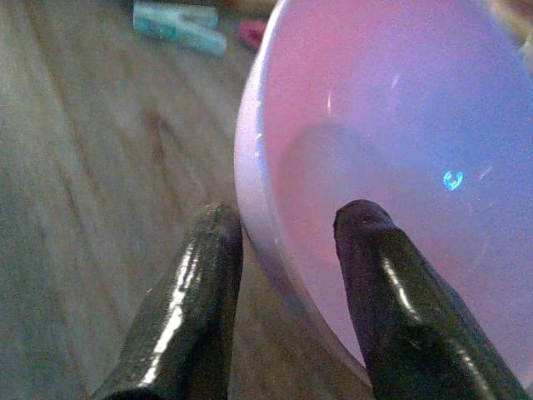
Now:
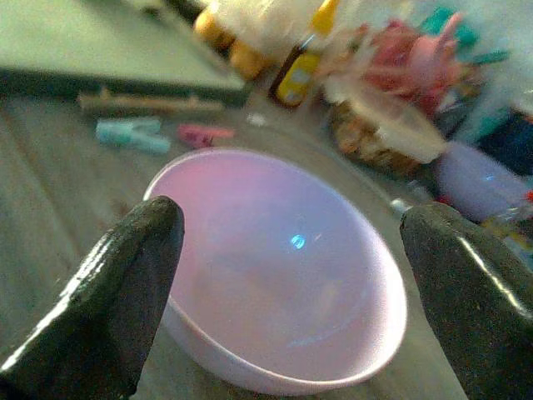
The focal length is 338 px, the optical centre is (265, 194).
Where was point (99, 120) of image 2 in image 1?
[137, 3]
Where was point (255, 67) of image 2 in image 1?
out of view
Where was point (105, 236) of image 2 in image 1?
on the gripper
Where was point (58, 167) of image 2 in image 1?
[77, 57]
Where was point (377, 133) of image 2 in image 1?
out of view
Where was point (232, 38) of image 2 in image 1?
out of view
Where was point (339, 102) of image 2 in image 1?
out of view
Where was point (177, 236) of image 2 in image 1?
on the gripper
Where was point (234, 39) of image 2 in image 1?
out of view
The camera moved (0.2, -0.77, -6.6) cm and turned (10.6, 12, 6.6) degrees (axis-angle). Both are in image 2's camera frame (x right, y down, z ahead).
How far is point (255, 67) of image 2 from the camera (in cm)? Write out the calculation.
Match in image 1: out of view, so can't triangulate
Depth ≈ 45.3 cm
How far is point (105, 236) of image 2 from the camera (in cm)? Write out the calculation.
Match in image 1: it moves with the camera, so can't triangulate
Depth ≈ 7.2 cm
